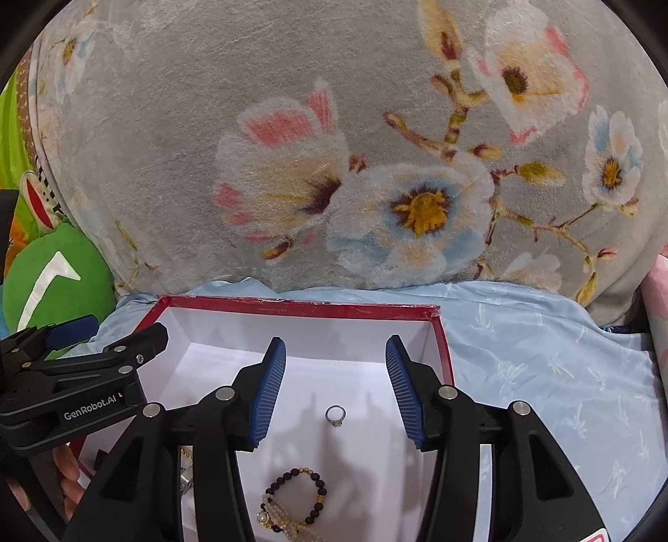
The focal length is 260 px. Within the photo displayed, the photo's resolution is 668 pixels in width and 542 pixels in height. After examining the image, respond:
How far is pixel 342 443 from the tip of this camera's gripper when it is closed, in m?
0.146

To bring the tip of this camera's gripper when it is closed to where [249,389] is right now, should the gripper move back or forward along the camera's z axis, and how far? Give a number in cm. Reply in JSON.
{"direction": "back", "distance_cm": 4.7}

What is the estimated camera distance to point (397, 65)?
0.176 m

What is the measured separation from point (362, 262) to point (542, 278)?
300 millimetres

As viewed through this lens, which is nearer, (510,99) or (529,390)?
(510,99)

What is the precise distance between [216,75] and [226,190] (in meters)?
0.143

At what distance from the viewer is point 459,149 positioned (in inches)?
8.82

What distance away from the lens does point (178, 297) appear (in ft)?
0.910

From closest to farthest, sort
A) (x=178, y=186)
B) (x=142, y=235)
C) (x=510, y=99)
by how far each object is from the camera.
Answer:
(x=510, y=99) < (x=178, y=186) < (x=142, y=235)

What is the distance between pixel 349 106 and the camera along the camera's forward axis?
8.32 inches

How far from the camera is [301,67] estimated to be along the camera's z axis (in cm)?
18.0

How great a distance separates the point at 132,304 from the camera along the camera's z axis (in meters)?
0.420

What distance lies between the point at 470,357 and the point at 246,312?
26.2 centimetres

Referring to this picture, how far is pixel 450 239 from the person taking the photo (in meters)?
0.307

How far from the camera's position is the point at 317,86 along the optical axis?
0.195 metres

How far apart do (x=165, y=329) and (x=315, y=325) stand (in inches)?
5.94

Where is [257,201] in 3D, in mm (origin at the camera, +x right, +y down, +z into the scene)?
(-94, -95, 293)

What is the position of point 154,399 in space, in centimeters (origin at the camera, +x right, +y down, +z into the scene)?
(-22.9, 15.1, 24.3)

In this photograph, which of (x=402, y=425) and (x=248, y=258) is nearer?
(x=402, y=425)

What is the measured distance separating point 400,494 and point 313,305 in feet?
0.655

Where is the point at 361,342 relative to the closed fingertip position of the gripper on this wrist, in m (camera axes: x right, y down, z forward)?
(0.026, 0.028, 0.136)

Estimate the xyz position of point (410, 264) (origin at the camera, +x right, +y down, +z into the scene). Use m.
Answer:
(0.101, -0.021, 0.342)

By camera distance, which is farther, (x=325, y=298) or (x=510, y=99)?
(x=325, y=298)

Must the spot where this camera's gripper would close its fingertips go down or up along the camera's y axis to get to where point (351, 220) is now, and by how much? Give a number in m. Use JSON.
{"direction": "up", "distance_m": 0.109}

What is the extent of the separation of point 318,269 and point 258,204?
0.421ft

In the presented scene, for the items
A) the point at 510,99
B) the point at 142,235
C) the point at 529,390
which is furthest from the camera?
the point at 142,235

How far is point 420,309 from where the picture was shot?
9.00 inches
